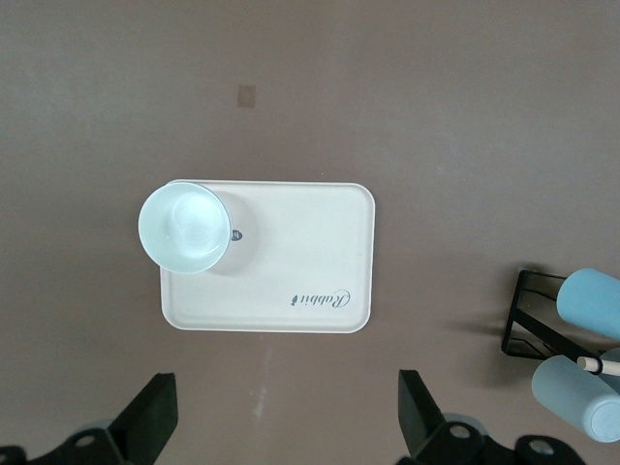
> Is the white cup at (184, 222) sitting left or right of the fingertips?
Looks like left.
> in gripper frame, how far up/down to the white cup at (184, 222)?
It's 0.05 m up.
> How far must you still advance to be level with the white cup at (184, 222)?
Still 0.37 m.
